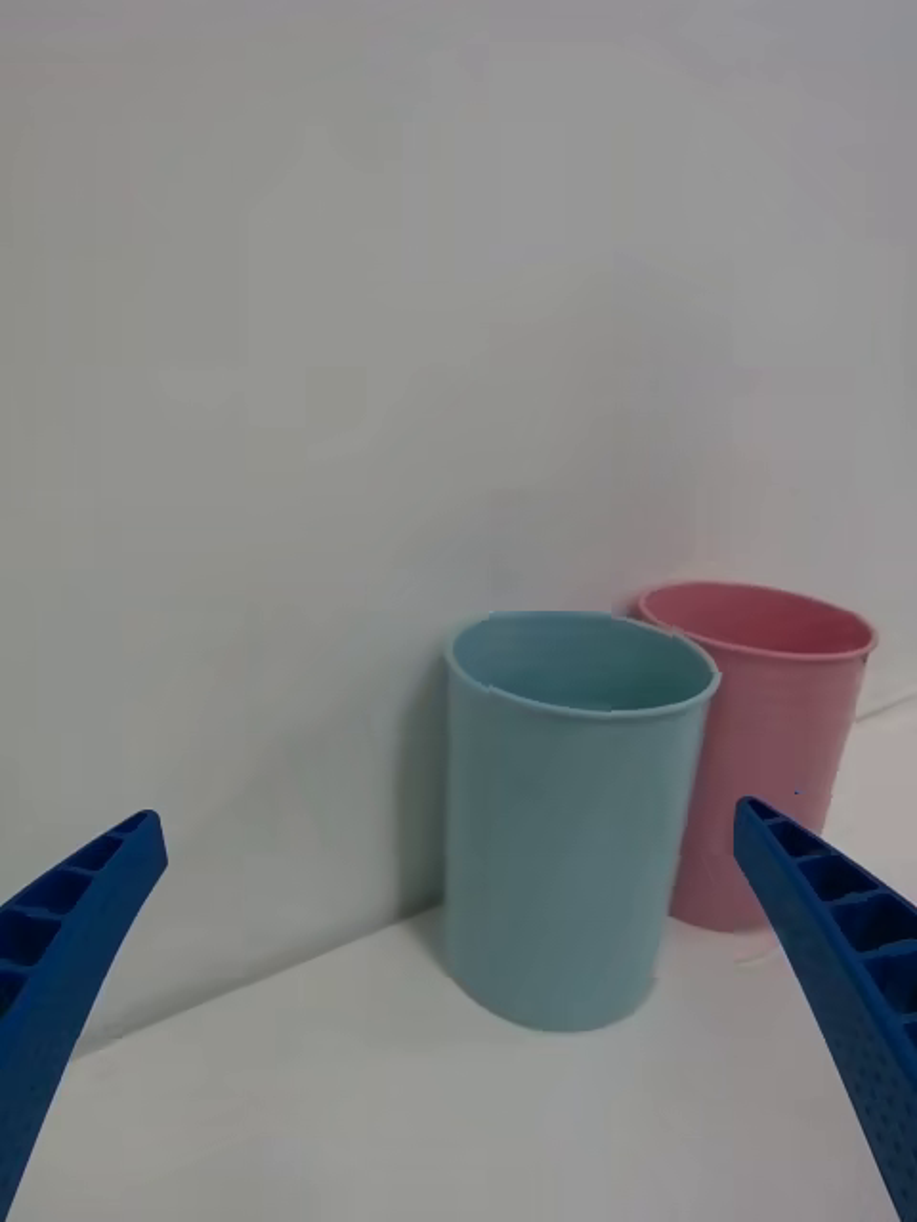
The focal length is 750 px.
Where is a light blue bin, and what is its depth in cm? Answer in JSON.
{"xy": [568, 821], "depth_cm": 41.2}
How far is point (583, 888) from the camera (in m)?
0.429
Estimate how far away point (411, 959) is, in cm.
51.9
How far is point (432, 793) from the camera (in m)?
0.529
